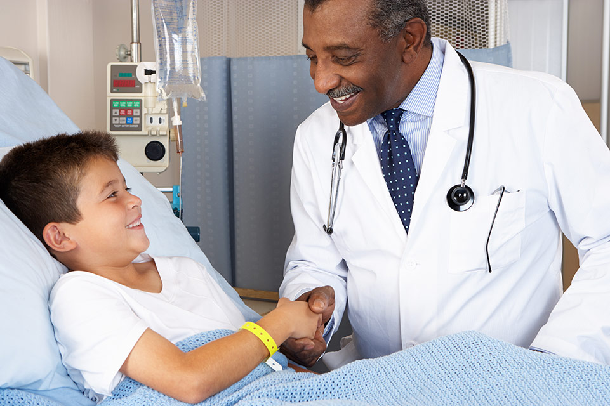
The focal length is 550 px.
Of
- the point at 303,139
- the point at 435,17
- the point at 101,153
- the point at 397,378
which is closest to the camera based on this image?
the point at 397,378

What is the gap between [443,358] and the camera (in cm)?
103

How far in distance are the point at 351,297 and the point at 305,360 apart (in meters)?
0.28

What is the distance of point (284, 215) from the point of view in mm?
2580

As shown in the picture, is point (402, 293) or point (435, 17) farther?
point (435, 17)

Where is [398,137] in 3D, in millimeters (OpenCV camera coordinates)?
(246, -172, 1441)

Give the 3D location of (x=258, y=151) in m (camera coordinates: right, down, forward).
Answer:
(-0.22, -0.24, 2.54)

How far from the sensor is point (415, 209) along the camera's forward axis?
136 centimetres

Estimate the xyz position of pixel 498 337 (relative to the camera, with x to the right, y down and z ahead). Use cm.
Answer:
(49, 34, 139)

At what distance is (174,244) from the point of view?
1.53 metres

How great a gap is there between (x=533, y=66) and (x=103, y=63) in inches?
96.2

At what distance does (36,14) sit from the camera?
2.72 metres

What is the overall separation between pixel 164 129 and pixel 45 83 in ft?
3.84

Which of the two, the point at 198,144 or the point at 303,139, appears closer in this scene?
the point at 303,139

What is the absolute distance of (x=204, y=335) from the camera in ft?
3.65

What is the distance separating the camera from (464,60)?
1499 millimetres

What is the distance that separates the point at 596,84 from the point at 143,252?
221 centimetres

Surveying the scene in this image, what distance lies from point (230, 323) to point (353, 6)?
790mm

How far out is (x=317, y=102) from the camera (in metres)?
2.44

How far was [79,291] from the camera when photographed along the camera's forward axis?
1.02m

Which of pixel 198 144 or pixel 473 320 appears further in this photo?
pixel 198 144

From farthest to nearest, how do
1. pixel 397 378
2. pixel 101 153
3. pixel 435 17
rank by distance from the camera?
pixel 435 17 → pixel 101 153 → pixel 397 378

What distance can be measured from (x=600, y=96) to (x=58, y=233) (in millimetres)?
2243
